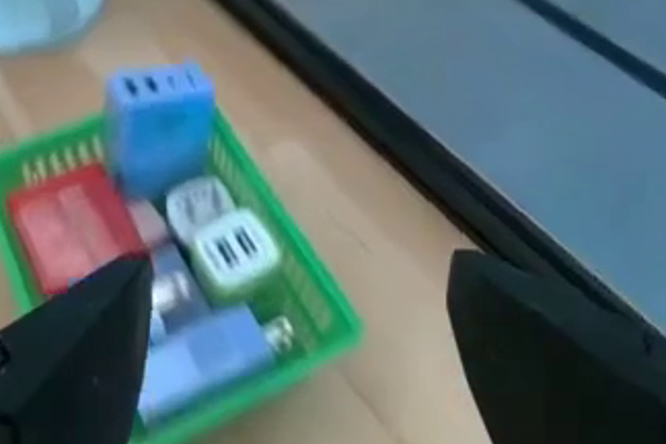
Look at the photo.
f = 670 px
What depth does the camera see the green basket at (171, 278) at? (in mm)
265 mm

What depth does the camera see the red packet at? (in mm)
275 mm

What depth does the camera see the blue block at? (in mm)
292 mm

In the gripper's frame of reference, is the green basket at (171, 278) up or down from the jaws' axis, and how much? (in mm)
78 mm down

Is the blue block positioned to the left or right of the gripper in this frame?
left

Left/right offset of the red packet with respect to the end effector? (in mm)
84 mm left

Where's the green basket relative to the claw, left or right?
left

